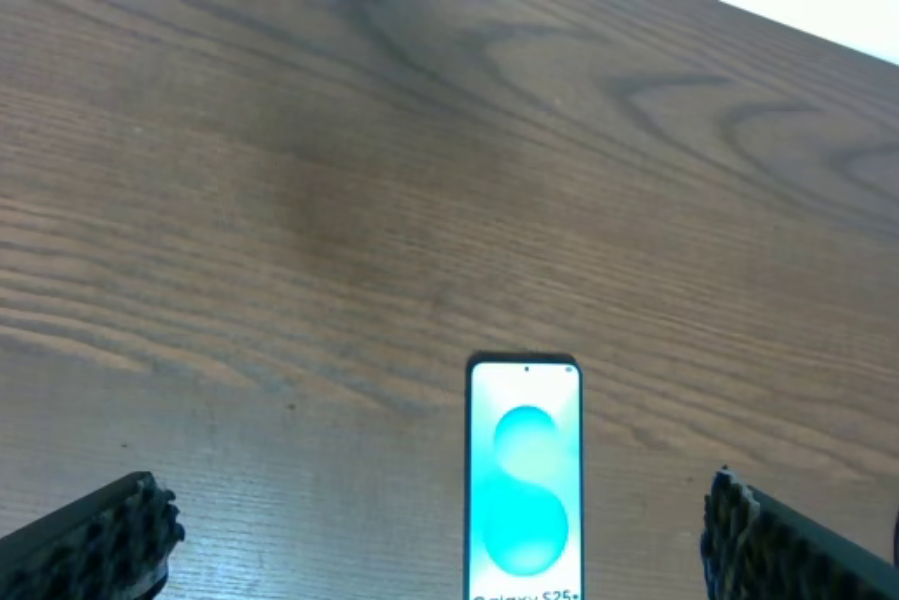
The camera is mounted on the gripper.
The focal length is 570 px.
[request] Estimate the straight-line distance from the gripper tips to the phone. Report lengths in cm.
[reply] ~26.6 centimeters
